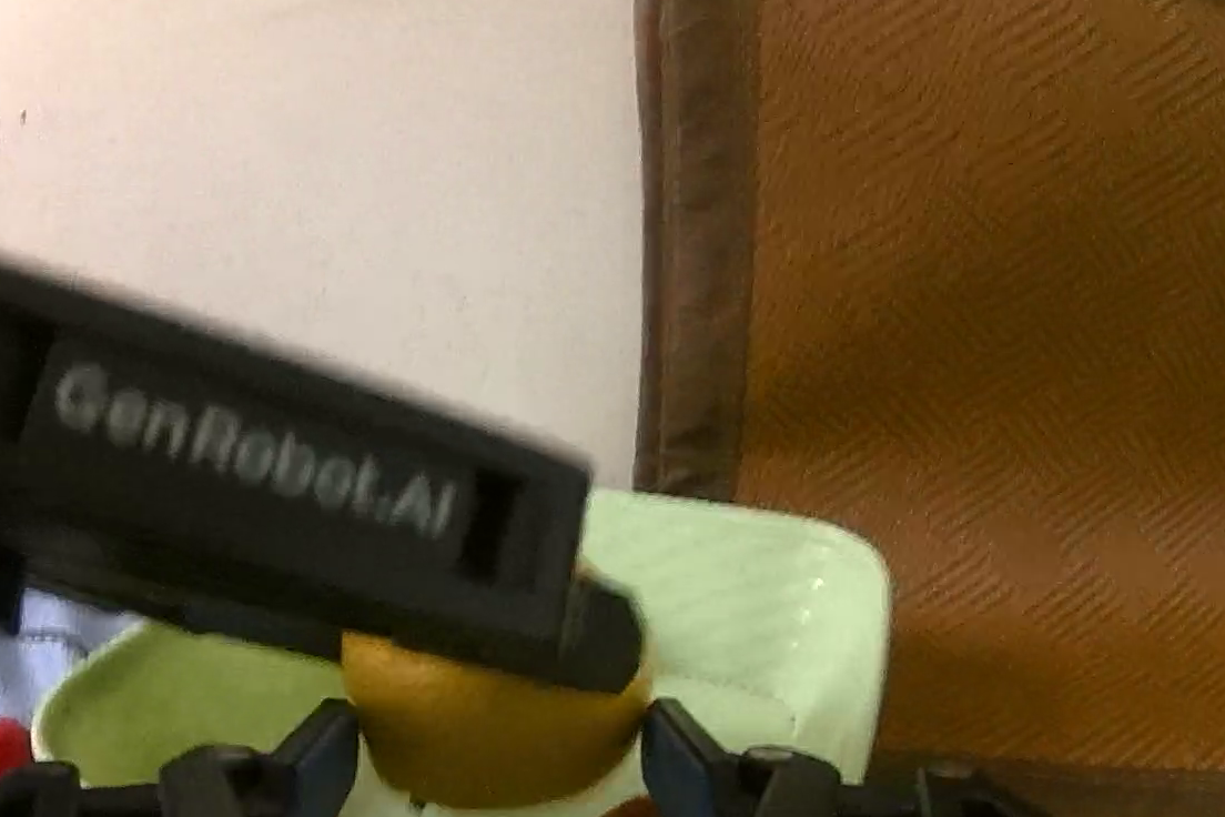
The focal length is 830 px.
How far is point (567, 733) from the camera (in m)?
0.129
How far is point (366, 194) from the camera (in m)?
0.314
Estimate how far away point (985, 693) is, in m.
0.259
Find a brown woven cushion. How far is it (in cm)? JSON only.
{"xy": [1024, 195], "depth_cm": 21.6}
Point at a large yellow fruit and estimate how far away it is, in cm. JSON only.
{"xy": [463, 737], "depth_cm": 12.9}
